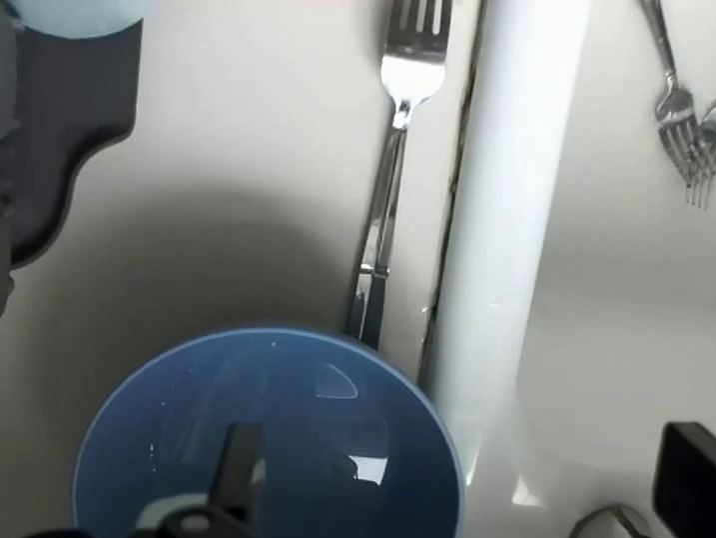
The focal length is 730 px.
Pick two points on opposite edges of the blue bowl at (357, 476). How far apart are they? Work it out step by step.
Actual size ≈ 15.9 cm
Edges: (98, 414), (461, 493)
Size in the image = √((461 − 98)² + (493 − 414)²) = 371 px
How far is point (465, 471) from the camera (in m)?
0.373
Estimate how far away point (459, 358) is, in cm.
35.5
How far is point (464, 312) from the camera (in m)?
0.349
